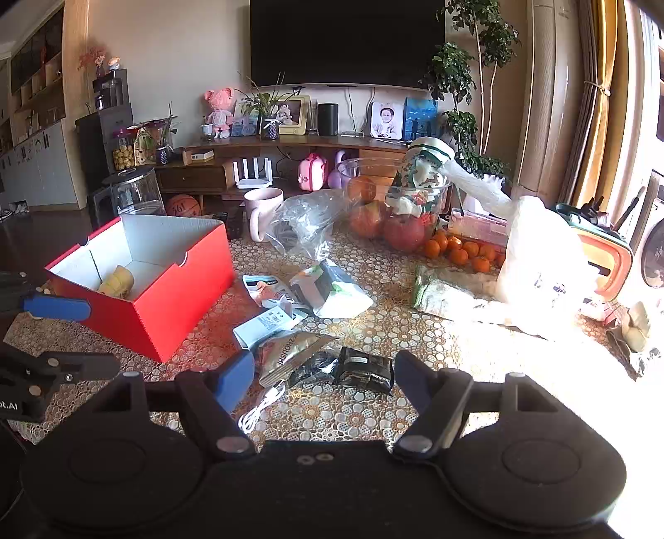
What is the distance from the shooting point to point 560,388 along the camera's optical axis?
0.316 metres

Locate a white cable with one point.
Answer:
[262, 409]

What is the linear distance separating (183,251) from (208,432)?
52.5cm

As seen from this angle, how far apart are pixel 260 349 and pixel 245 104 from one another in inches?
79.95

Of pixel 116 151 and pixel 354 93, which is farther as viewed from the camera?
pixel 116 151

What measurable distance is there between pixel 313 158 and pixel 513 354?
1.632 meters

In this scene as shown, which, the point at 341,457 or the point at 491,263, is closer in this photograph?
the point at 341,457

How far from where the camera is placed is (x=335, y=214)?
2.032 feet

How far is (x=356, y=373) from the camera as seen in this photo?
328 mm

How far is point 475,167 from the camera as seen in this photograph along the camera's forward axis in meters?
1.432

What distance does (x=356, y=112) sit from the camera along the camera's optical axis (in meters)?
1.757

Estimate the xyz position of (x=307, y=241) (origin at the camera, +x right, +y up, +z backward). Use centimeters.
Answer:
(-3.4, 7.8, -57.2)

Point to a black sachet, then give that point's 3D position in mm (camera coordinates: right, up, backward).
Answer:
(365, 369), at (44, -96, -330)

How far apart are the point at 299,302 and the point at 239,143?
164.2 cm

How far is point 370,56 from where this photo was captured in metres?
1.445

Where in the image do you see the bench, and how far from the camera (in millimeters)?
(415, 332), 421 millimeters

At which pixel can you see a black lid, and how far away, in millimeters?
(124, 177), 521 millimeters

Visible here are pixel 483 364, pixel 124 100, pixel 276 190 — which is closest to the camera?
pixel 483 364

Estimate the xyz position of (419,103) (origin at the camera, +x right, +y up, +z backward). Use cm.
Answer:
(57.3, 109.8, -160.2)

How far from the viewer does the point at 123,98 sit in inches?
74.44

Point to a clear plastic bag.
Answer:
(307, 220)

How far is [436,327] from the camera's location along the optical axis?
1.401 ft

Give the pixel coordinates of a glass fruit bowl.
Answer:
(394,203)
